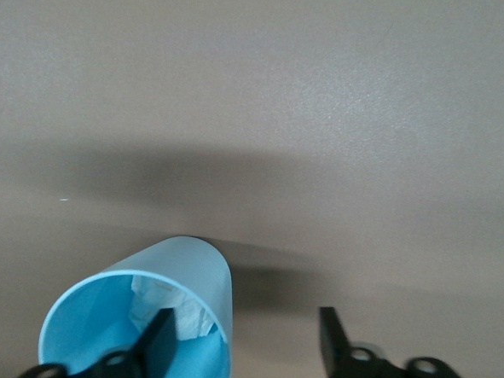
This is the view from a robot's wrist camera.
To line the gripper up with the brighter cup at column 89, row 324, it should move 7.6 centimetres left and 0.0 centimetres down.
